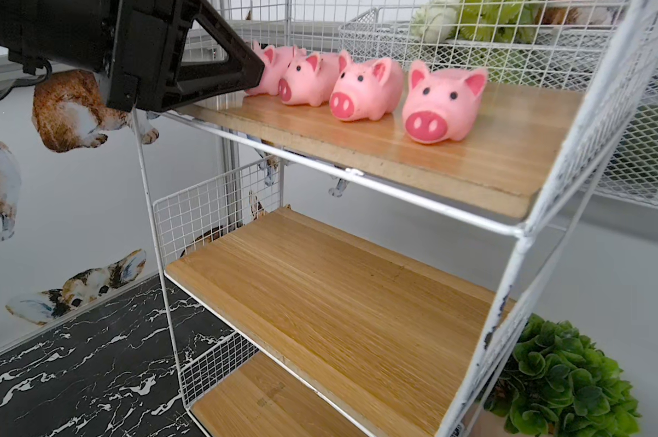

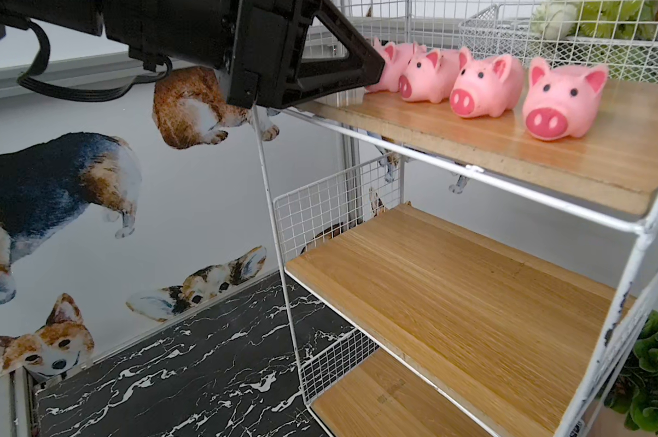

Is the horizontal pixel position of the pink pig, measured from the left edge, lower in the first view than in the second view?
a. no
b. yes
b
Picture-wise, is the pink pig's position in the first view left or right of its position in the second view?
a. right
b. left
b
